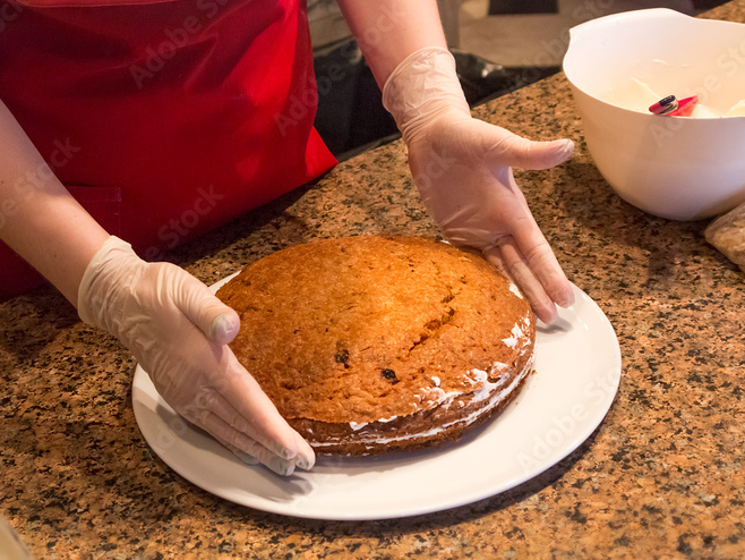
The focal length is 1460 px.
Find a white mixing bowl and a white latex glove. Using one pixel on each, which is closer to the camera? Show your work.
White mixing bowl: at (684, 70), depth ≈ 126.9 cm
White latex glove: at (474, 175), depth ≈ 113.2 cm
Compare the depths: 113.2 < 126.9
Answer: white latex glove
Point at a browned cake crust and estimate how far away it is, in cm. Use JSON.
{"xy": [382, 340], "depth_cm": 98.6}
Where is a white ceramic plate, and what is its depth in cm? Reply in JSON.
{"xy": [418, 473], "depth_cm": 95.3}
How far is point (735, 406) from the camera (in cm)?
100.0
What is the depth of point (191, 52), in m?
1.209
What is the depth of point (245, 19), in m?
1.242
